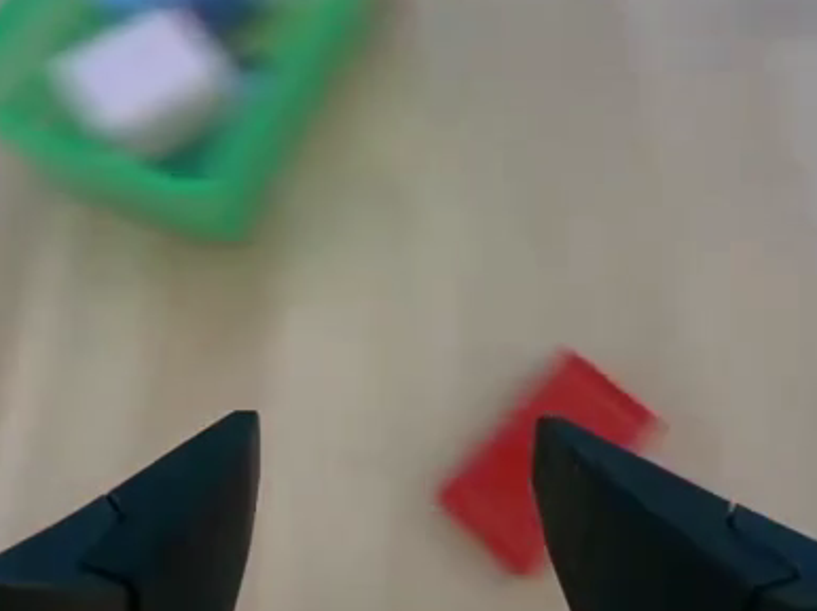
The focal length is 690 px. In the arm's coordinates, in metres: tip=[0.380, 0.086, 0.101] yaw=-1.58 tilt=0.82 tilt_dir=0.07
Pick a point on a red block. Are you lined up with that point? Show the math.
Red block: pixel (498, 483)
Spot straight below the gripper: (400, 550)
Offset right in the image ≈ 0.030 m
Offset up in the image ≈ 0.016 m
Image right, in the arm's axes = (cos(yaw), sin(yaw)) = (cos(-1.58), sin(-1.58)) = (-0.009, -1.000)
Image up, in the arm's axes = (-sin(yaw), cos(yaw)) = (1.000, -0.009)
Move = offset right × image right + offset up × image up = 0.030 × (-0.009, -1.000) + 0.016 × (1.000, -0.009) = (0.016, -0.030) m
Target = tip + move = (0.380, 0.086) + (0.016, -0.030) = (0.396, 0.056) m
Length of the move = √(0.016² + (-0.030)²) = 0.034 m
Lined up (within 0.02 m)? 0.034 ≥ 0.02, so no
